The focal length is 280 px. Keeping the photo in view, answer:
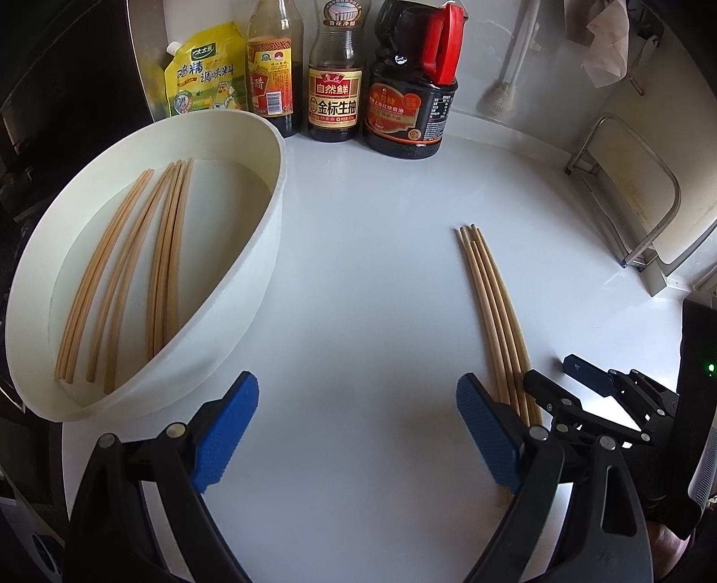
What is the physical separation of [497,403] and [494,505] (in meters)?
0.122

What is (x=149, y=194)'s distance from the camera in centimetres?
20.6

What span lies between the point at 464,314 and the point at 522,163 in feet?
1.054

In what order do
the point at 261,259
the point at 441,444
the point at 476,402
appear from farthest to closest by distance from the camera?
the point at 441,444 > the point at 261,259 > the point at 476,402

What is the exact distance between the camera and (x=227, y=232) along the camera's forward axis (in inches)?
7.45

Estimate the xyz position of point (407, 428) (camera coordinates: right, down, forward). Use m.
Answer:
(0.031, 0.080, 0.159)

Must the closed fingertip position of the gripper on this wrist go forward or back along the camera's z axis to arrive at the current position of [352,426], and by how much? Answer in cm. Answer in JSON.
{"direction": "forward", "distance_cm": 2.6}

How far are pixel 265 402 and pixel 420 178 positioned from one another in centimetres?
26.3

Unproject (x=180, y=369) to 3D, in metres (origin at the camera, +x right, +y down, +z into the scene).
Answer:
(-0.079, 0.031, 0.101)

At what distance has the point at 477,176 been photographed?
295 mm

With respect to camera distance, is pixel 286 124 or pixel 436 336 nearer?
pixel 436 336

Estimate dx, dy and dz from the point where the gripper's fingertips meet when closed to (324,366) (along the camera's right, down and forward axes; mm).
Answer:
(-22, 8, 43)

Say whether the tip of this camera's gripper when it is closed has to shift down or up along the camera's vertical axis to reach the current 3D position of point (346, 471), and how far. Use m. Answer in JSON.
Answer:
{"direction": "down", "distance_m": 0.068}

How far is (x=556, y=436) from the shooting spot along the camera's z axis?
99 millimetres

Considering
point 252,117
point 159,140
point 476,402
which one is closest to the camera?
point 476,402

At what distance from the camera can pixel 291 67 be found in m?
0.215

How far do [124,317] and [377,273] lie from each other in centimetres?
19.9

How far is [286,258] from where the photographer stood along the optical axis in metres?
0.211

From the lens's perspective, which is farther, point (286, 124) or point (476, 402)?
point (286, 124)

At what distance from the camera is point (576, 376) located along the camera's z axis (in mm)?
170

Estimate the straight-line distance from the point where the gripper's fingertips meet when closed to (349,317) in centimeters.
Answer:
6.6

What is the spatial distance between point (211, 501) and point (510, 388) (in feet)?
0.722

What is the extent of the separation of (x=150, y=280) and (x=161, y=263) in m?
0.016

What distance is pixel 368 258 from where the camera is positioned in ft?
0.713

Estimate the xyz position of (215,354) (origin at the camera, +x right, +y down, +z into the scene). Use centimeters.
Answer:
(-7.4, 2.8, 12.8)

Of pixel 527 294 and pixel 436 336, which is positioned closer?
pixel 436 336

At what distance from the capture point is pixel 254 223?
0.639ft
